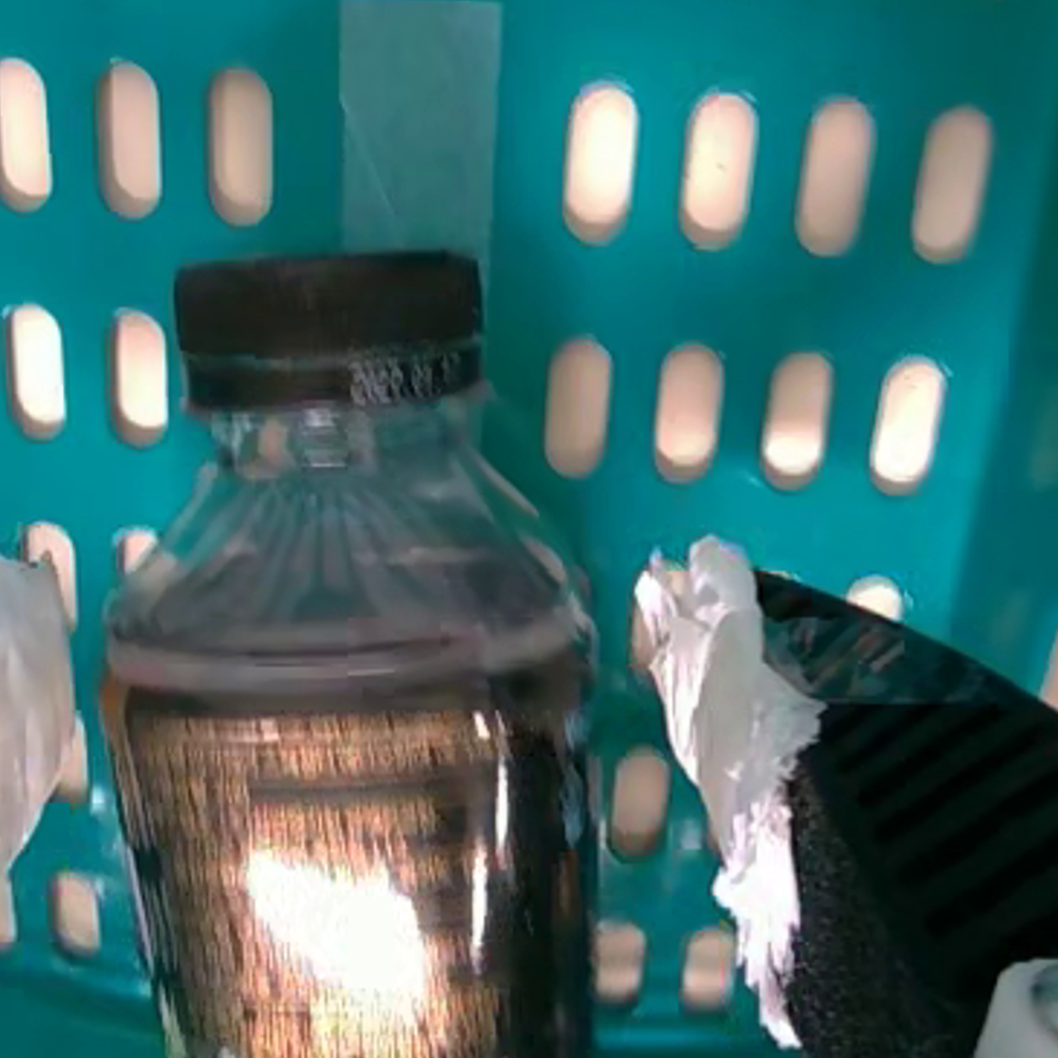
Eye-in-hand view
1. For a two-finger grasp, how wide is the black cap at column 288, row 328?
Approximately 0.6 inches
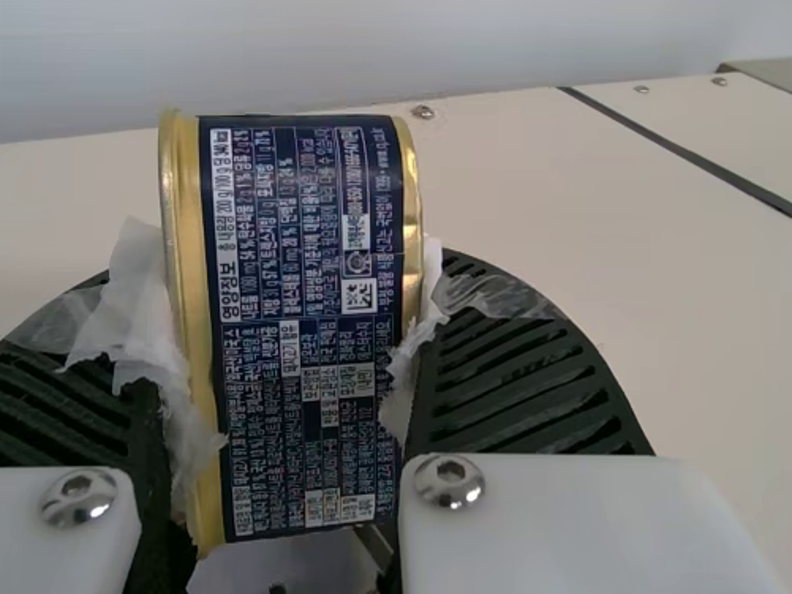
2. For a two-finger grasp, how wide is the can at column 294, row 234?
Approximately 1.6 inches
